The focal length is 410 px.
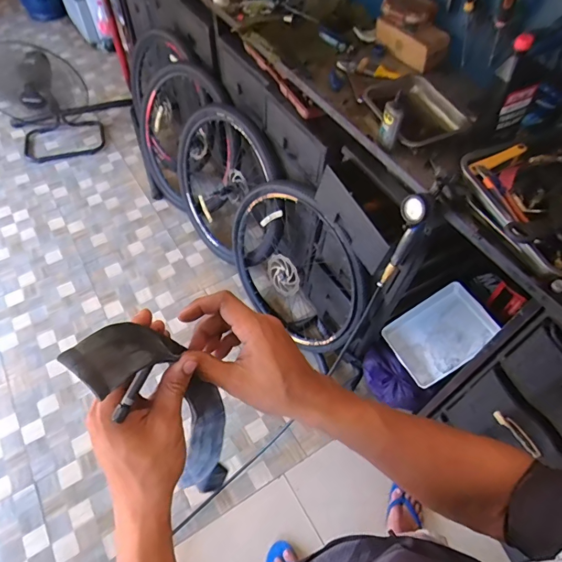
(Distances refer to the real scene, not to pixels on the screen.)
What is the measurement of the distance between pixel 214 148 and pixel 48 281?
3.025 feet

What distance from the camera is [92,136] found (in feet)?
7.65

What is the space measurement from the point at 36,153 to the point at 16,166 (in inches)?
4.80

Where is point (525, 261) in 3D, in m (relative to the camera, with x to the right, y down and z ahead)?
(0.466, -0.037, 0.786)

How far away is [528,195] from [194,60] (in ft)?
5.05

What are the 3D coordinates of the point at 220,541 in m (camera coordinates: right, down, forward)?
(-0.184, 0.800, 1.264)

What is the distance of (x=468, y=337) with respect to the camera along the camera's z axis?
144.4cm

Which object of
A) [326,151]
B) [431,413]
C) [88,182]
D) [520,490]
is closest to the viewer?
[520,490]

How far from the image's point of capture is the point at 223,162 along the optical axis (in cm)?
178.0

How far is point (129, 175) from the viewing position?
217.7 centimetres

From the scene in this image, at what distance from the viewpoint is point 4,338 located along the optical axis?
161.4 centimetres

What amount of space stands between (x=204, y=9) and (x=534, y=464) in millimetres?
1677

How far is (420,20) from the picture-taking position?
3.611 feet

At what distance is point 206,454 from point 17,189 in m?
2.08

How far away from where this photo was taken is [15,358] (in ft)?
5.08

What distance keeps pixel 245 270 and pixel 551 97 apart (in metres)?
1.13

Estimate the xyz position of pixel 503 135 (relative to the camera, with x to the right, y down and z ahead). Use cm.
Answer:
(52.4, -34.4, 97.3)

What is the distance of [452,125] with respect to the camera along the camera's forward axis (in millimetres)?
1018

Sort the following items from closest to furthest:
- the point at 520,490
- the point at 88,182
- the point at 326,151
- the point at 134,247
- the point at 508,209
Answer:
the point at 520,490, the point at 508,209, the point at 326,151, the point at 134,247, the point at 88,182

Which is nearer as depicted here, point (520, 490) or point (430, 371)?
point (520, 490)

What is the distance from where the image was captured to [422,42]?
1.16 metres

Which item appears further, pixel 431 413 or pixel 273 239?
pixel 273 239

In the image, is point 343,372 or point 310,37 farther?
point 343,372
